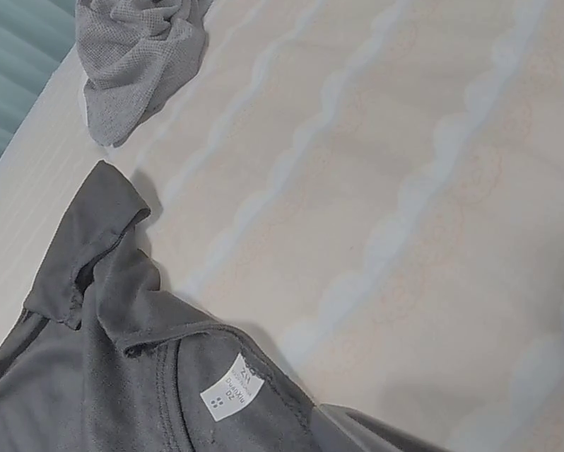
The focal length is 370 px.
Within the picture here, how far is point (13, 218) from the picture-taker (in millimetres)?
536

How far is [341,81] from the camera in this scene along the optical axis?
0.218 m

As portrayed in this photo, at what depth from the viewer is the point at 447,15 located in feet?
0.627

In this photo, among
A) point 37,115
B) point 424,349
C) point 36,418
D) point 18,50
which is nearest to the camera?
point 424,349

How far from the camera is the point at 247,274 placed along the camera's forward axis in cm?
19.6

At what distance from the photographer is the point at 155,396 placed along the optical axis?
0.584ft

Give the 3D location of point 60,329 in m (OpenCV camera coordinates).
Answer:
(-0.185, 0.093, 0.269)

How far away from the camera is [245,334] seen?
16.8cm

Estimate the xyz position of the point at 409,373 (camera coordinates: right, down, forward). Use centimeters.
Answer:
(4.9, 5.2, 13.5)

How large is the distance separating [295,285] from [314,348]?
0.032 m

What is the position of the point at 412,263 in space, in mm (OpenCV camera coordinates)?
(53, 14, 153)

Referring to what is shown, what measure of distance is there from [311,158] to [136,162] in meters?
0.191

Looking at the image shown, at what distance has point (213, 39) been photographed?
1.118 feet

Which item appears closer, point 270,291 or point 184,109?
point 270,291

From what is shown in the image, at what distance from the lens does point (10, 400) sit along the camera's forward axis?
26.0cm

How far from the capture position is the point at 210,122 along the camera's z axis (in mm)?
277

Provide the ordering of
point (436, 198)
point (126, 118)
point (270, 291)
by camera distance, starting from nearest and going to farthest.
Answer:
point (436, 198)
point (270, 291)
point (126, 118)

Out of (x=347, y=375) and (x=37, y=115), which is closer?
(x=347, y=375)

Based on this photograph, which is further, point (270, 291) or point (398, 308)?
point (270, 291)

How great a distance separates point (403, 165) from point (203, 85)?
0.205 meters

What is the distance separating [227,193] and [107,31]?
0.760 ft

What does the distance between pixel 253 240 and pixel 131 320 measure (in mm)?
84

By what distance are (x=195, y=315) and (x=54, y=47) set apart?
1545 millimetres
